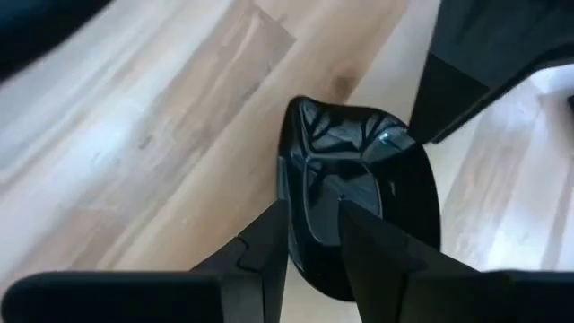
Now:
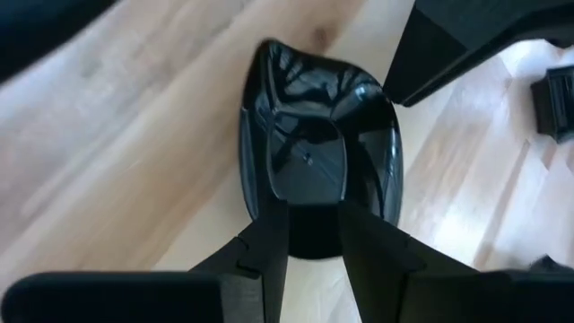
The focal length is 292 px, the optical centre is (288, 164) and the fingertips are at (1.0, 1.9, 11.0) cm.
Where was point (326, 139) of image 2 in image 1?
[358, 175]
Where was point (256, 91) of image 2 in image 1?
[290, 142]
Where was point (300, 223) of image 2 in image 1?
[333, 263]
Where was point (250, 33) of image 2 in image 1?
[277, 90]
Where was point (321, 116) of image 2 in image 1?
[352, 158]
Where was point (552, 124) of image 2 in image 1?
out of view
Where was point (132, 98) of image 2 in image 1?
[180, 162]
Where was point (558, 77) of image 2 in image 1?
out of view
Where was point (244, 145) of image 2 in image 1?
[281, 188]
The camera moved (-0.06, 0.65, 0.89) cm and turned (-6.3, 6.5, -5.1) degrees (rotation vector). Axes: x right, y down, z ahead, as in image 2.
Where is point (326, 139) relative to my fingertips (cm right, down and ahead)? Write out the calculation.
Match in image 1: (358, 175)
Lens distortion: small
With the camera's turn undone = (358, 175) rotated by (6.3, -6.5, 5.1) degrees = (324, 148)
Shift in y = 148 - 139 = 9 px, too small to triangulate
Depth: about 12.1 cm
Right of the camera = (x - centre x) * depth / focal length = (326 - 288) * 12.1 / 292 = 1.6 cm
Down from the camera = (y - centre y) * depth / focal length = (139 - 164) * 12.1 / 292 = -1.0 cm
From the fingertips = (right, down, depth) - fingertips = (1.6, -1.0, 12.1) - (1.0, 1.9, 11.0) = (0.6, -2.9, 1.1) cm
Is that point where the fingertips would close? no
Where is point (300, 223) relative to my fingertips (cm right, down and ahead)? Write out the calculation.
Match in image 1: (333, 263)
Lens distortion: small
With the camera's turn undone = (333, 263) rotated by (6.3, -6.5, 5.1) degrees = (291, 230)
Shift in x = 291 - 300 = -9 px, too small to triangulate
Depth: about 11.6 cm
Right of the camera = (x - centre x) * depth / focal length = (300 - 288) * 11.6 / 292 = 0.5 cm
Down from the camera = (y - centre y) * depth / focal length = (223 - 164) * 11.6 / 292 = 2.3 cm
From the fingertips = (right, down, depth) - fingertips = (0.5, 2.3, 11.6) - (1.0, 1.9, 11.0) = (-0.5, 0.4, 0.6) cm
Is that point where the fingertips would close? yes
